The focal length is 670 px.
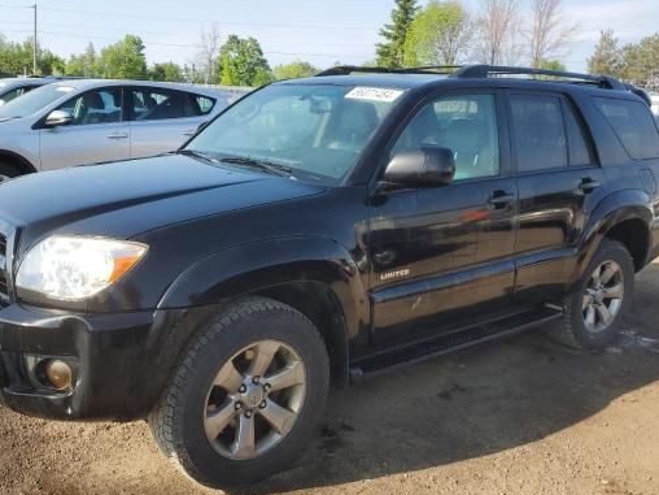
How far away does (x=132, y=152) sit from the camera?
320 inches

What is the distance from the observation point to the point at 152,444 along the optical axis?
10.4ft

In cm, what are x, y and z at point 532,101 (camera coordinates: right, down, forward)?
(123, -88, 415)

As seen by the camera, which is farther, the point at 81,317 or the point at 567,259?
the point at 567,259

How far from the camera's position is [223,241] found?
2622mm

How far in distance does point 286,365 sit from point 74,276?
972 millimetres

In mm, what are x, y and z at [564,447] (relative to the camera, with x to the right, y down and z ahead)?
(1194, 1015, 3401)

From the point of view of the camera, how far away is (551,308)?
174 inches

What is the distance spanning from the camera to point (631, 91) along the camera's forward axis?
5100 millimetres

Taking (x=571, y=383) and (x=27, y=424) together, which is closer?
(x=27, y=424)

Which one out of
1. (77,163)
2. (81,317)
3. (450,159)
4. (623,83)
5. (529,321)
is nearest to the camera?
(81,317)

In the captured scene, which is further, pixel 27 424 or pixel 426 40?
pixel 426 40

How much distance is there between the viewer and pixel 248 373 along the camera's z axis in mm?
2788

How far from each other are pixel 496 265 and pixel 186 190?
71.3 inches

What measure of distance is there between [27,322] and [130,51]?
273 feet

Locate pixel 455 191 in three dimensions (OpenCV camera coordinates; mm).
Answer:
(656, -289, 3515)

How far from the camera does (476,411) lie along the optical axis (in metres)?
3.75

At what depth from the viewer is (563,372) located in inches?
173

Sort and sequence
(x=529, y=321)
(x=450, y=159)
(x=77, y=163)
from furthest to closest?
(x=77, y=163) > (x=529, y=321) > (x=450, y=159)

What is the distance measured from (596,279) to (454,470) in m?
2.18

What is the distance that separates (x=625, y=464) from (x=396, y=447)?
44.2 inches

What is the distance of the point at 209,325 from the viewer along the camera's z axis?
260 centimetres

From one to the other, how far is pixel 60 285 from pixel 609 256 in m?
3.67
